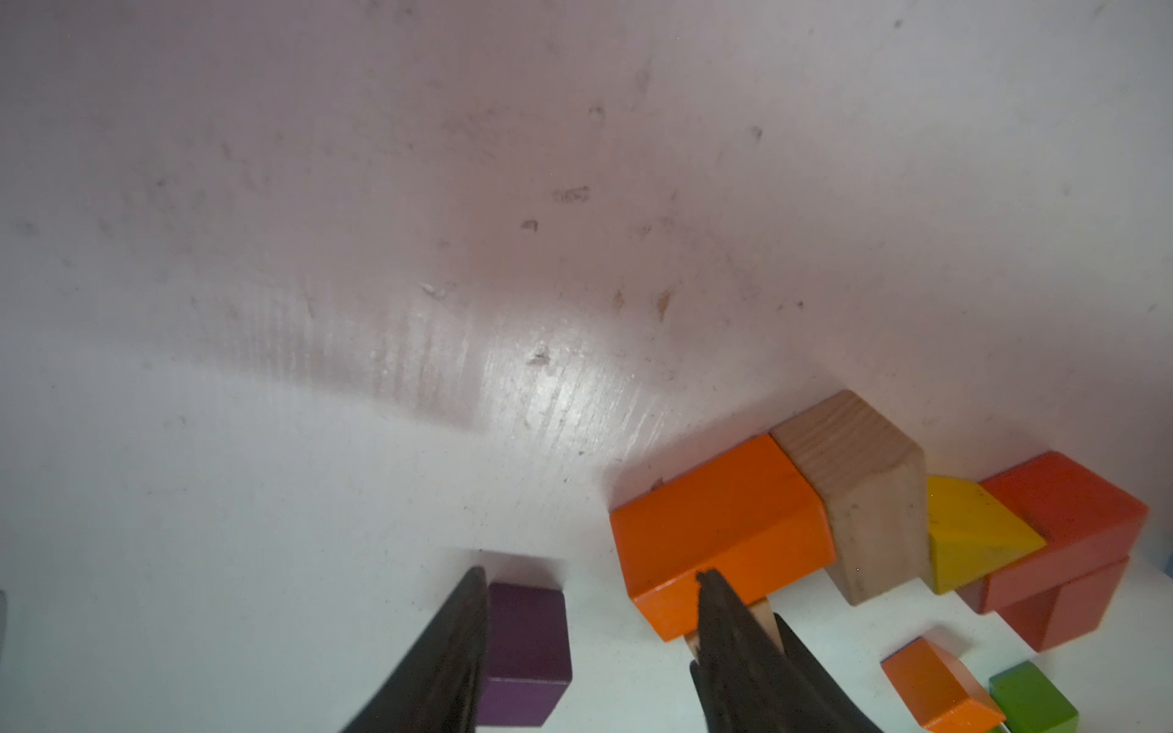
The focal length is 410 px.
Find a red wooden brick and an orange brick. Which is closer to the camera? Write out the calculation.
Red wooden brick: at (1048, 495), depth: about 15.5 cm
Orange brick: at (739, 517), depth: about 11.8 cm
Comparison: 11.8 < 15.5
Closer to the camera: orange brick
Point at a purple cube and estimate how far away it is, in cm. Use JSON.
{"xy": [527, 660], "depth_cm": 13.1}
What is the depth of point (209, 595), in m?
0.128
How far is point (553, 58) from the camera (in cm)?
8.0
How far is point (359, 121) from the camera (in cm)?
7.9
